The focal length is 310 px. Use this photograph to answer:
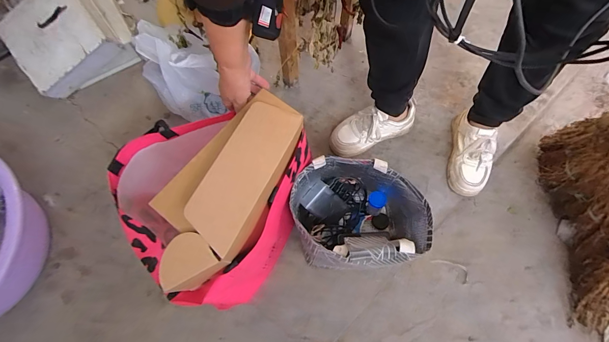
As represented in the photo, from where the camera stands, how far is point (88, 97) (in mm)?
980

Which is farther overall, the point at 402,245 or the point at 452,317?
the point at 452,317

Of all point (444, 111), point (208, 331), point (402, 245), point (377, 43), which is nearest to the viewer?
point (402, 245)

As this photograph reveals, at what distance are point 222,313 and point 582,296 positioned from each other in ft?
2.792

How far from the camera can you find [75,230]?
817mm

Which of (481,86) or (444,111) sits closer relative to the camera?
(481,86)

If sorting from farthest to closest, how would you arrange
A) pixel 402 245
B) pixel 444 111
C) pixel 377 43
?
pixel 444 111 → pixel 377 43 → pixel 402 245

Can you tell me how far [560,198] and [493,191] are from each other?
161mm

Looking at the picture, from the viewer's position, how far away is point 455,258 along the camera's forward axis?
0.793 meters

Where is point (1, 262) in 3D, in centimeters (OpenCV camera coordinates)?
(-59.9, 18.2, 60.6)

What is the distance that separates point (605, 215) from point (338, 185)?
1.825 ft

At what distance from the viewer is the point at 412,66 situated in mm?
655

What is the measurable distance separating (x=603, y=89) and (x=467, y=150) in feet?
1.962

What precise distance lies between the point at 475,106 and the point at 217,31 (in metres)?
0.667

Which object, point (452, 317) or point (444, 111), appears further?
point (444, 111)

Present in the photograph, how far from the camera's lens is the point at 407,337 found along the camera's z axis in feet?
2.388

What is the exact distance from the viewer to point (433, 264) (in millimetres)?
788

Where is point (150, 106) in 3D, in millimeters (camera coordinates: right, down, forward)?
(-476, -201, 948)

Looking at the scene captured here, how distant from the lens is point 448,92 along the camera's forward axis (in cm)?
95.0

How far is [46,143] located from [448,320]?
1231 mm

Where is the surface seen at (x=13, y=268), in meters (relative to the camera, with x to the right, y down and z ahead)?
(-0.604, 0.202, 0.637)

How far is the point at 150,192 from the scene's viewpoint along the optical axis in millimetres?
718

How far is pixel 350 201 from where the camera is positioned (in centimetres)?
78.4
